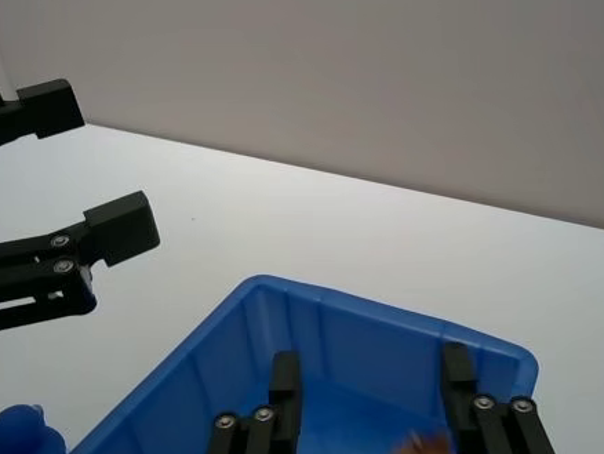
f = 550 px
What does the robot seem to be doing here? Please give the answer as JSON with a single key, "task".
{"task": "reaching into or over a blue bin, apparently to pick up or drop off an item"}

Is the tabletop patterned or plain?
Plain white

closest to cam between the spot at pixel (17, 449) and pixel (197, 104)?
The spot at pixel (17, 449).

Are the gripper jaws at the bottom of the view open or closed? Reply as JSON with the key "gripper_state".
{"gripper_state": "open"}

